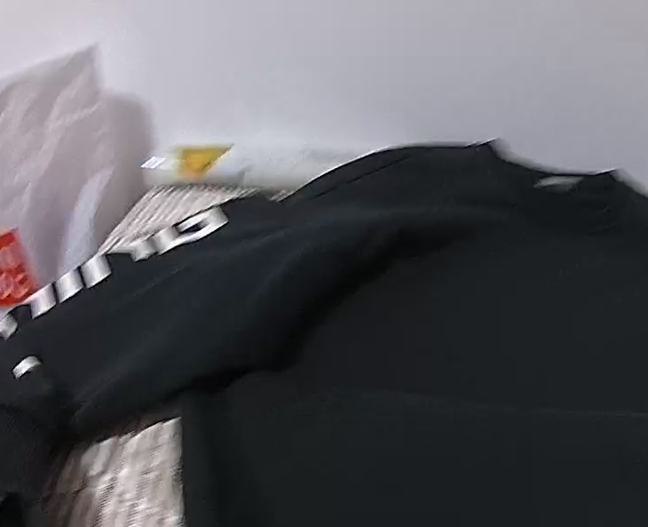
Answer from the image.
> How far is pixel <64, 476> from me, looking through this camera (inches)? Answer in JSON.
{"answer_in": 9.5}
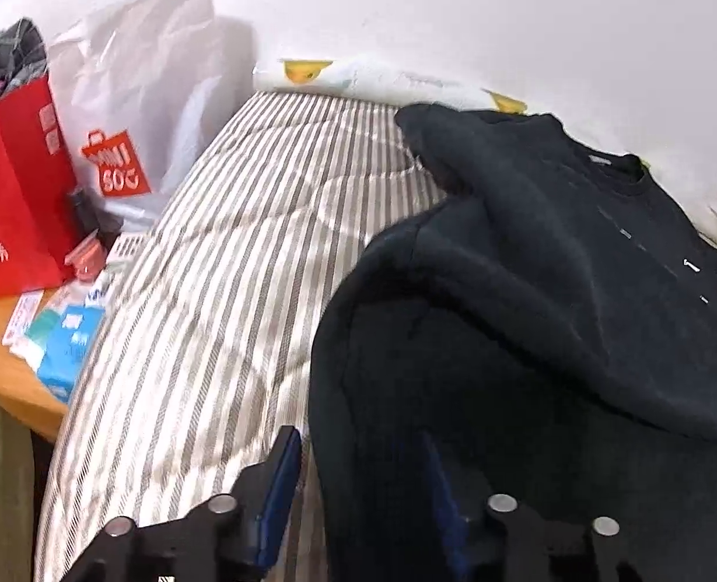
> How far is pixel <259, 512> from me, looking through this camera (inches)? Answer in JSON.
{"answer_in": 2.7}
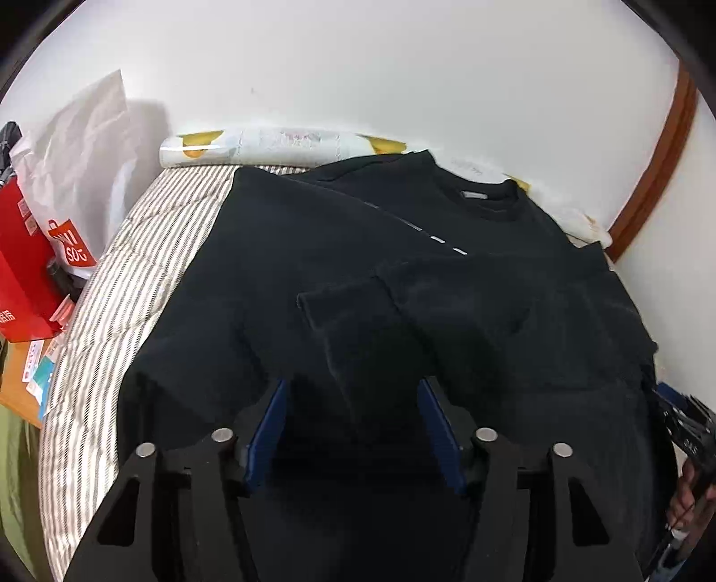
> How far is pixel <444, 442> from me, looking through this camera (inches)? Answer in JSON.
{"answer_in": 3.2}
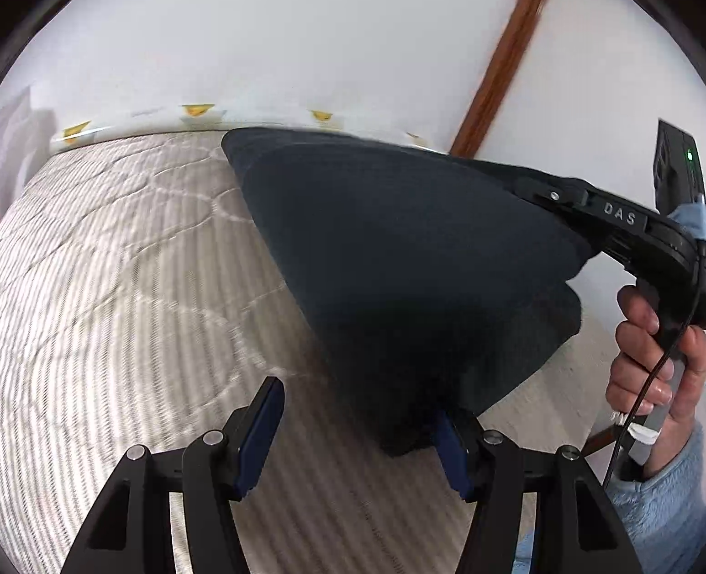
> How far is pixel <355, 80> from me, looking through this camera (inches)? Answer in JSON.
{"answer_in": 19.7}
